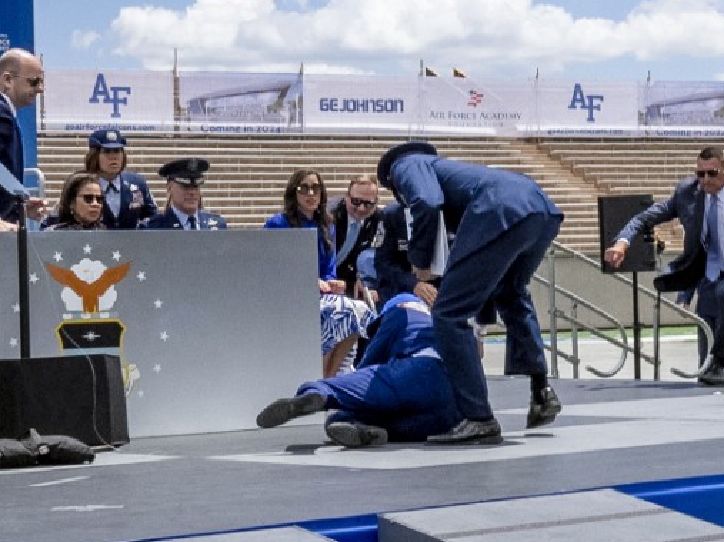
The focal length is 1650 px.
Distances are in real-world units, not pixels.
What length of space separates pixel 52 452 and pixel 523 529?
2972 mm

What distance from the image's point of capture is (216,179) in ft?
106

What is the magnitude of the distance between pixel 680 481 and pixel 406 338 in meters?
2.62

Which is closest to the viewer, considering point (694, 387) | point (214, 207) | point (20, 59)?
point (20, 59)

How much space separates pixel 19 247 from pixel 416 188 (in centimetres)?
162

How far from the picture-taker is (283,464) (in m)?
6.23

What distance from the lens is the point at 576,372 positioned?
1435cm

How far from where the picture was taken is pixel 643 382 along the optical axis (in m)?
10.6

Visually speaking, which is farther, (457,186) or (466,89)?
(466,89)

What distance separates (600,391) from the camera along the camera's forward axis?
9992 millimetres

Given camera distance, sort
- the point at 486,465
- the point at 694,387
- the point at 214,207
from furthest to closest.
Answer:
the point at 214,207 > the point at 694,387 > the point at 486,465

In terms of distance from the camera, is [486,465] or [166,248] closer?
[486,465]

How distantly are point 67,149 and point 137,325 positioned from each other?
23.2 metres

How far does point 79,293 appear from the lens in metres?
7.89

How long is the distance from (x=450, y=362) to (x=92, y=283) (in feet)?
6.83

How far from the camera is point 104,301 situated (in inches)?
313

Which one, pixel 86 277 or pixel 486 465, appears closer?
pixel 486 465

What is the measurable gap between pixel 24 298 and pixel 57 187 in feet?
79.1

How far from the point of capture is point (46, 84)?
2971 centimetres

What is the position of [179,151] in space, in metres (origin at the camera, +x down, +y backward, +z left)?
(-2.33, -32.33, 3.57)

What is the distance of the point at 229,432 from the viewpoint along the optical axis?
8278 millimetres

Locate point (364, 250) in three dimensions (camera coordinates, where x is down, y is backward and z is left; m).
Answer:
(-0.12, -9.85, -0.02)

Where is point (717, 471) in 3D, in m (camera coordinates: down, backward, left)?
(0.64, -5.21, -1.13)
